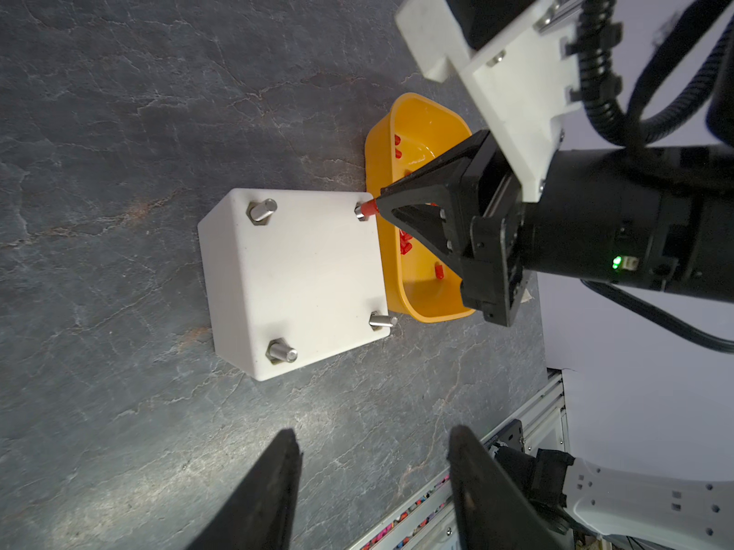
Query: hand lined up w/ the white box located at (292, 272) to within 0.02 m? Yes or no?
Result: No.
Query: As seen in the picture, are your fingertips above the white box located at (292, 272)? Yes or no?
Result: No.
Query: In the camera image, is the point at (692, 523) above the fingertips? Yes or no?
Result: No.
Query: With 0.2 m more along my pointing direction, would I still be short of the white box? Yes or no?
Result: No.
